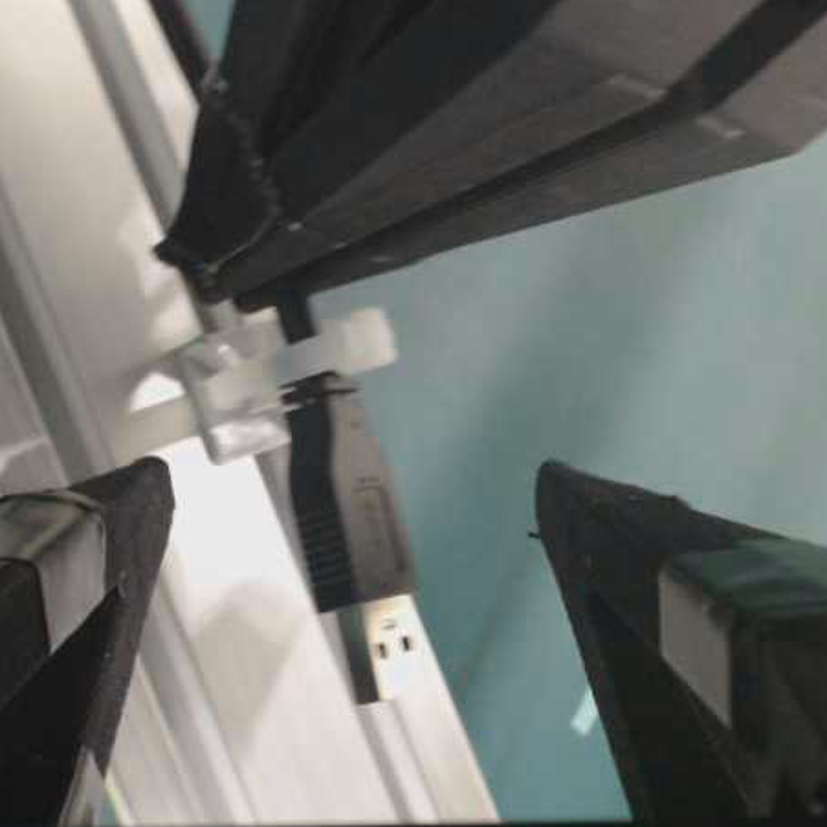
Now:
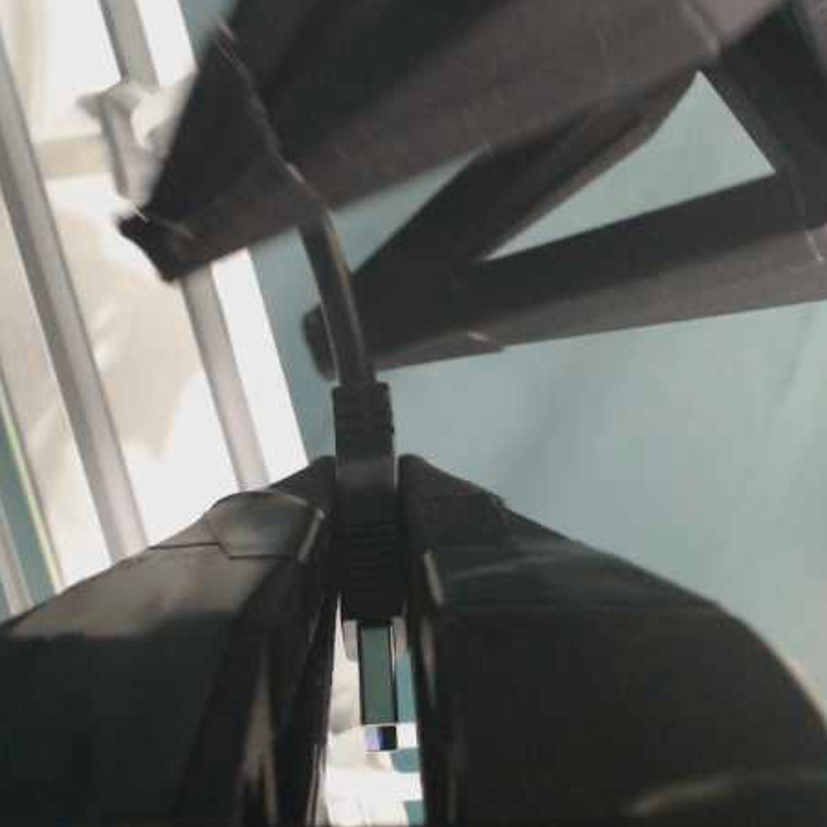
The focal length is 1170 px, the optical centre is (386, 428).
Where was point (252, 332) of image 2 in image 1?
hidden
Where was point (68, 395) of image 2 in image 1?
[167, 717]
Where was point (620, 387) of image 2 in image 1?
[819, 516]
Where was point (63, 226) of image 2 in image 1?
hidden
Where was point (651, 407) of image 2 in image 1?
out of view
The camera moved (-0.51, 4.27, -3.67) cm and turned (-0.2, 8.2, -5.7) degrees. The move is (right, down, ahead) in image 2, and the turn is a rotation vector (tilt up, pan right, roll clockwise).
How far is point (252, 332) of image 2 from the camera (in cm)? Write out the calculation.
Match in image 1: hidden, so can't triangulate
Estimated depth ≈ 22.8 cm
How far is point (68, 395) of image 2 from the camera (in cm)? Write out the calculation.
Match in image 1: (167, 717)
Lens distortion: small
Without the rotation = (167, 717) rotated by (0.2, -8.2, 5.7) degrees = (-41, 692)
Shift in y = 692 - 395 = 297 px
Pixels from centre = 692 - 428 = 264 px
Depth = (focal length × move down - pixels from centre × move ahead) / shift = (1170 × 4.27 - 264 × (-3.67)) / 297 = (4995.9 - (-968.88)) / 297 = 5964.78 / 297 = 20.1 cm
